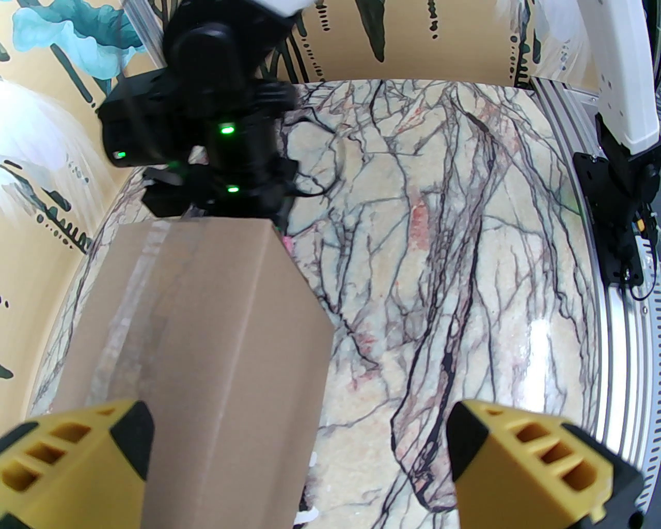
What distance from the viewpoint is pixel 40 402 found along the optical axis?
0.360 m

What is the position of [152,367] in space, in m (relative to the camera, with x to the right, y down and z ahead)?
(-0.074, 0.057, 0.155)

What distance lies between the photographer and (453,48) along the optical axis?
1.536ft

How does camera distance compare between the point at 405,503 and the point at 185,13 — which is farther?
the point at 405,503

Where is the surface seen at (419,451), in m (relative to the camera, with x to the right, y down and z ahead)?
(0.101, 0.166, 0.239)

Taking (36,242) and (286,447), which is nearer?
(286,447)

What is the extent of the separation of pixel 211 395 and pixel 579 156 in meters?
0.496

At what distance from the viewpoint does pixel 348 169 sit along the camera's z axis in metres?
0.424

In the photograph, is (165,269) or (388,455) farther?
(388,455)

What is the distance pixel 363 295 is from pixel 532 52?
52.7 centimetres

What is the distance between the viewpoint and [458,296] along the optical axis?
30.2cm

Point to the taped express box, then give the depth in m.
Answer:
(197,320), 0.164 m

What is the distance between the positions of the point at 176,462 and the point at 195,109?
18.3 cm

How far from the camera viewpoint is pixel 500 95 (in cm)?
43.3

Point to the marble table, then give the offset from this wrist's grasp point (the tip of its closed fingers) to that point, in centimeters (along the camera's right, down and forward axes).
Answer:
(466, 259), offset (17.3, -4.1, 22.7)

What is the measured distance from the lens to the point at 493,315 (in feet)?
0.922

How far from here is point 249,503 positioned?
152 mm

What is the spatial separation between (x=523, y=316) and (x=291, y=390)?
227 millimetres

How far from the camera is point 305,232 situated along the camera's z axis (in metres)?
0.389
